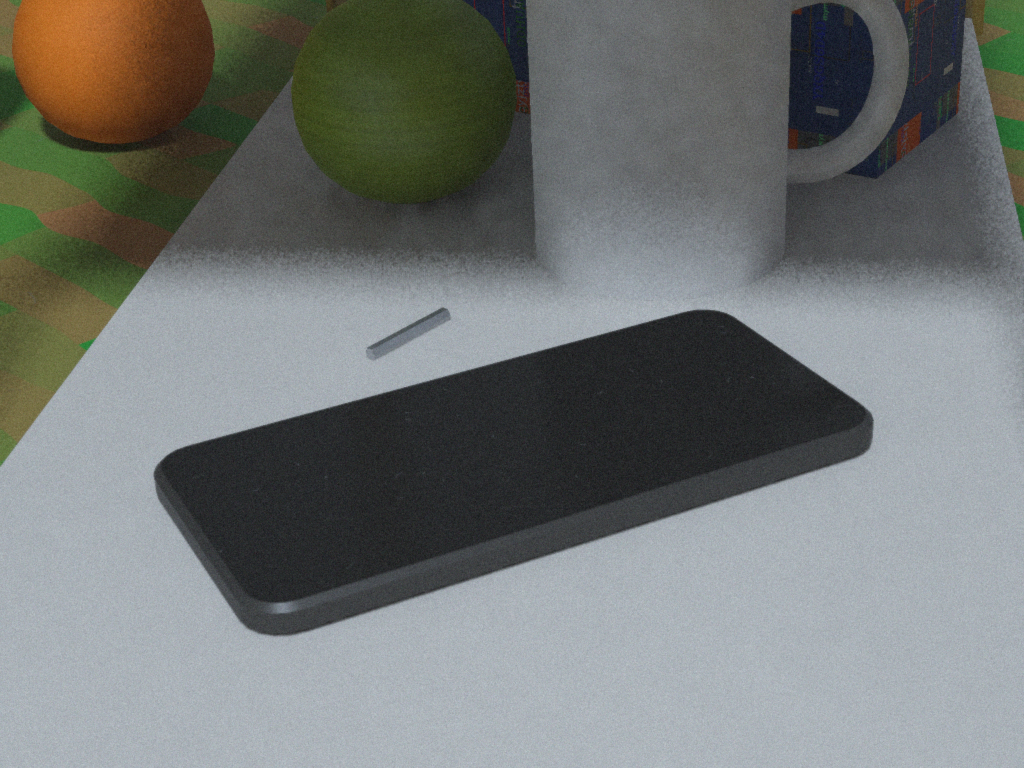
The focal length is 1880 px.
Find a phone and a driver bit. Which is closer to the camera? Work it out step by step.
Phone: pixel (498, 466), depth ≈ 43.5 cm
Driver bit: pixel (407, 333), depth ≈ 51.0 cm
Compare the depths: 43.5 < 51.0
Answer: phone
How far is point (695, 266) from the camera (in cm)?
52.4
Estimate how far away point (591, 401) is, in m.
0.461
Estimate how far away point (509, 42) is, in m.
0.658
